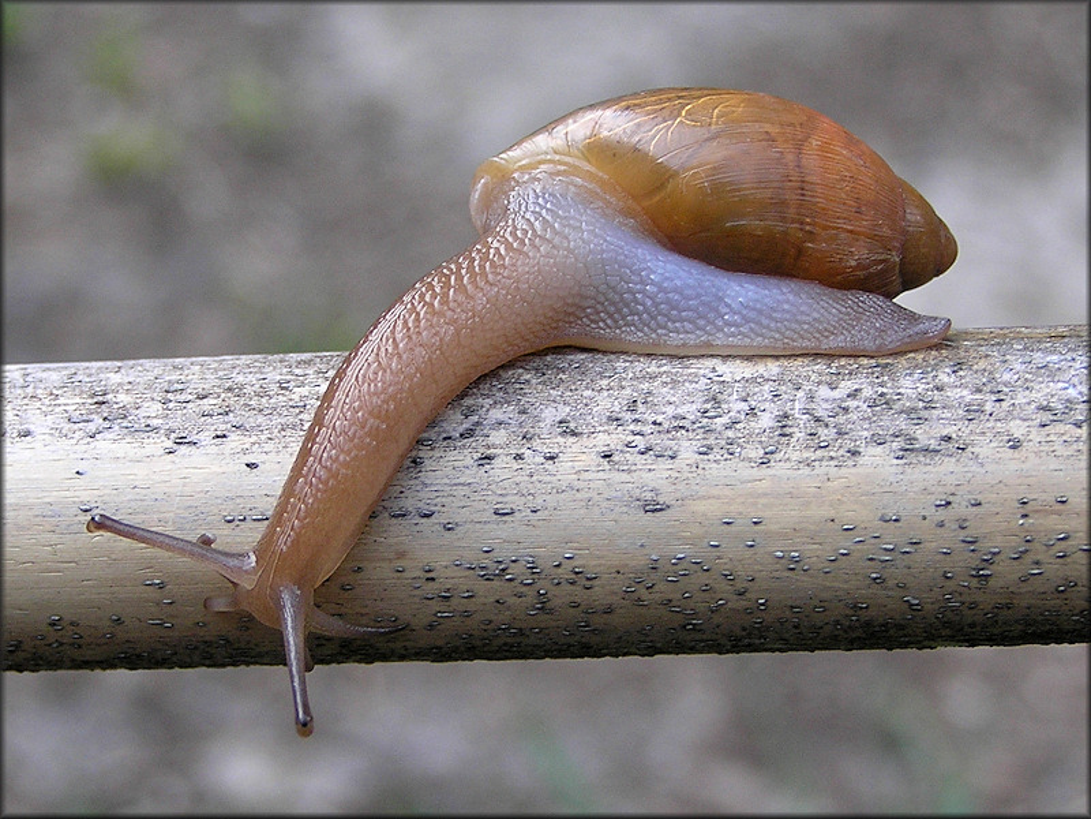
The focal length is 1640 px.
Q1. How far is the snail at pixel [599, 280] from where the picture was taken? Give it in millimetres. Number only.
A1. 157

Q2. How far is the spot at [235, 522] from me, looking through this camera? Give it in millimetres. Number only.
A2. 137

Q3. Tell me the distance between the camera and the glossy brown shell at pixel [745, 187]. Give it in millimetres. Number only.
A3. 156

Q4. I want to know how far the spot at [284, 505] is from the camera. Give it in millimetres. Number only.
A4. 138

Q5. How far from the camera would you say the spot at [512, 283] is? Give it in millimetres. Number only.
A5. 154

